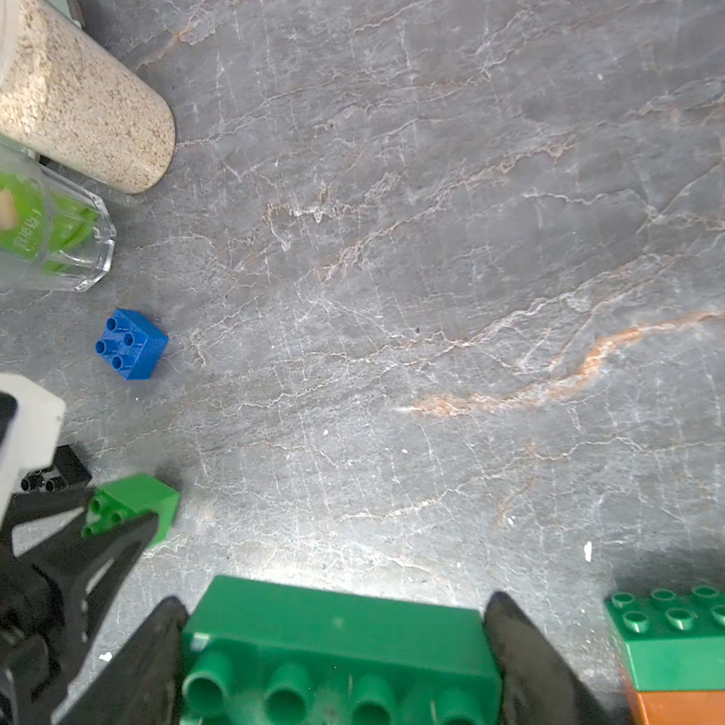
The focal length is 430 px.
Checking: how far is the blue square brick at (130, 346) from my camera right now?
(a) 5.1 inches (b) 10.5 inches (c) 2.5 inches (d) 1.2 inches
b
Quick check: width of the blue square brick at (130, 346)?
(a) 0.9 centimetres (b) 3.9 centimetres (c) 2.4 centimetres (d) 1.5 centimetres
b
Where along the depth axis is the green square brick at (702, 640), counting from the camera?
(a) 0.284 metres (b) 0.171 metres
b
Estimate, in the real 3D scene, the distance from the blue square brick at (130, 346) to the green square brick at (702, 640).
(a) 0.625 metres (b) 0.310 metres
b
